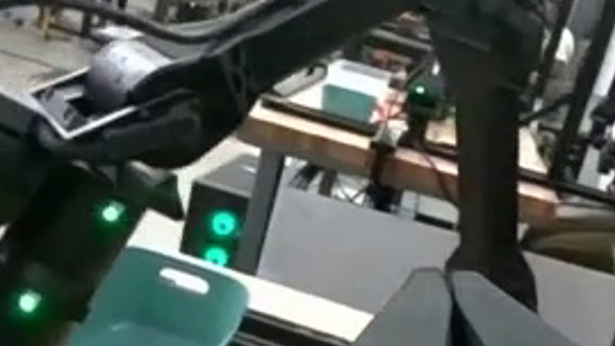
Input: What's the camera-distance offset of the point at <383, 119> beyond the point at <78, 224> in feet? Round it. Don't use digits.
Output: Five feet.
Input: What's the camera's distance to the point at <263, 126> in feet? Round it. Don't use digits.
Output: Six feet.
Input: Which is farther away in this picture, the point at <611, 185> or the point at <44, 44>?
Output: The point at <44, 44>.
Input: For this image, is the point at <55, 85> less than 2 feet away from the camera?
Output: Yes.
Input: How far is the point at <329, 112> from where the picture was taken in feet? Round it. Don't use digits.
Output: Six feet.
